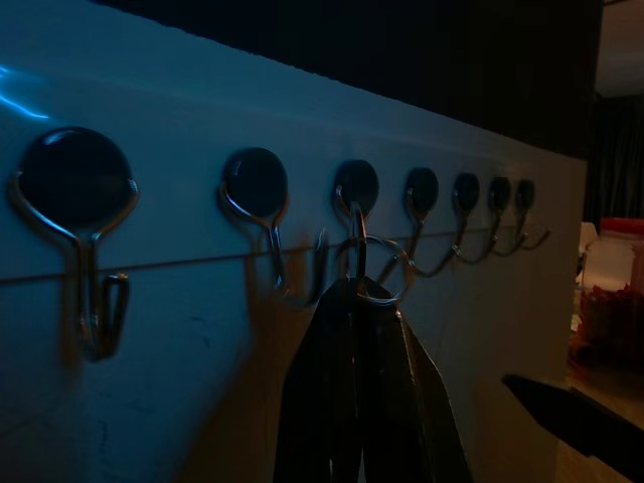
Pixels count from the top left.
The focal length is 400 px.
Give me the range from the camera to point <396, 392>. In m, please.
0.071 metres.
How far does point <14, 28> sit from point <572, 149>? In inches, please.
14.2 inches.
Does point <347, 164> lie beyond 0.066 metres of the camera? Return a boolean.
True
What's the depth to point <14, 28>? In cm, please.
7.4 centimetres.
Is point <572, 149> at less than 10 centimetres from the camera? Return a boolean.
False
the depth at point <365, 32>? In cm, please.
14.3 centimetres.
